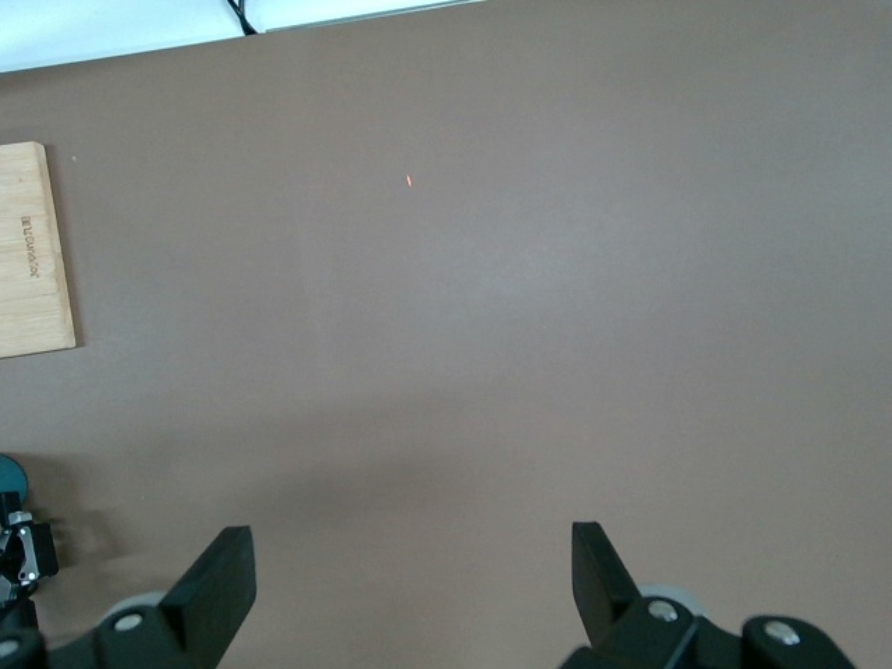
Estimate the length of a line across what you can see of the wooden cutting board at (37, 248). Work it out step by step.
Physical span ≈ 23.7 cm
Opposite edges: (37, 144), (37, 351)
Apparent span = 351 − 144 = 207 px
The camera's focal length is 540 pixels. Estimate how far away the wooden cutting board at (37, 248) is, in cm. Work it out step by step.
Distance = focal length × physical span ÷ apparent span = 540 × 23.7 ÷ 207 = 61.8 cm
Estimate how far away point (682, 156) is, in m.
0.615
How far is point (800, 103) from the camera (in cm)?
61.2
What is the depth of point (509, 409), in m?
0.625
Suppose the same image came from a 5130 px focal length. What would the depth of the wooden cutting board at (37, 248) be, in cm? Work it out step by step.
Distance = focal length × physical span ÷ apparent span = 5130 × 23.7 ÷ 207 = 587.3 cm
